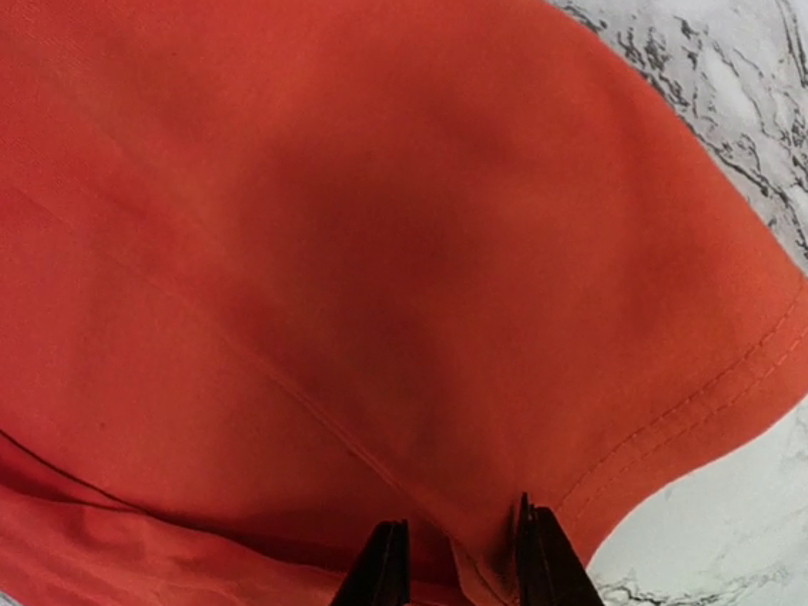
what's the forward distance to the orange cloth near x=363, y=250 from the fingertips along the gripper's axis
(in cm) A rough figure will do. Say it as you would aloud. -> two centimetres
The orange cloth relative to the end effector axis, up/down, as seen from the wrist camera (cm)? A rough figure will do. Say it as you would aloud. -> up by six centimetres
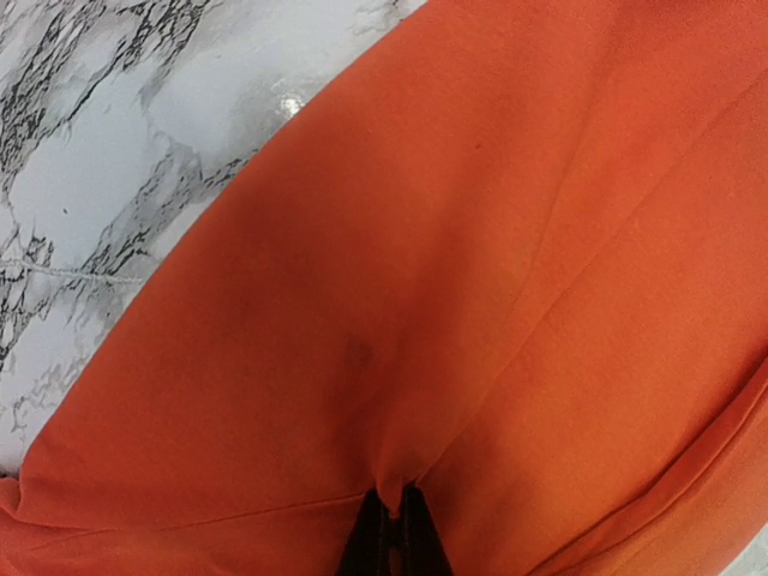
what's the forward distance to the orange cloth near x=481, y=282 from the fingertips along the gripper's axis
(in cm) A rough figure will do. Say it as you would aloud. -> two centimetres
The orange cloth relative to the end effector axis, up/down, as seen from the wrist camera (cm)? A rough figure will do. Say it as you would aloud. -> up by five centimetres
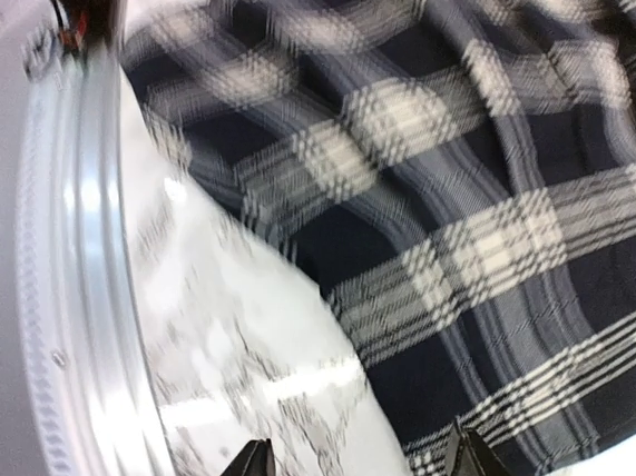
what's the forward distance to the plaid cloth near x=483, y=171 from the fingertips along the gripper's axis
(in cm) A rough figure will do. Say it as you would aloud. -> twelve centimetres
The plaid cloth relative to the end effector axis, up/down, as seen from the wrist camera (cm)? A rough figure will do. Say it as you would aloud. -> up by five centimetres
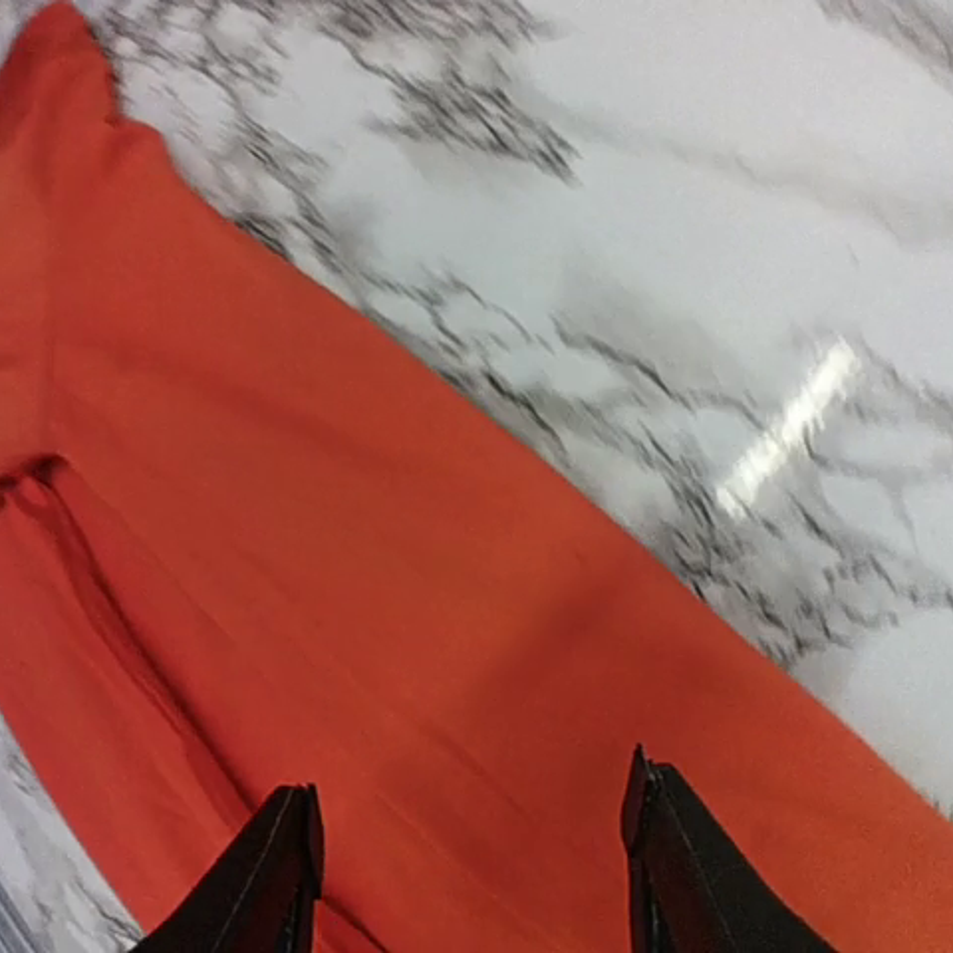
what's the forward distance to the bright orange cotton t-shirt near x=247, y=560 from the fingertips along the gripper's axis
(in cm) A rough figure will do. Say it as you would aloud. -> ten centimetres
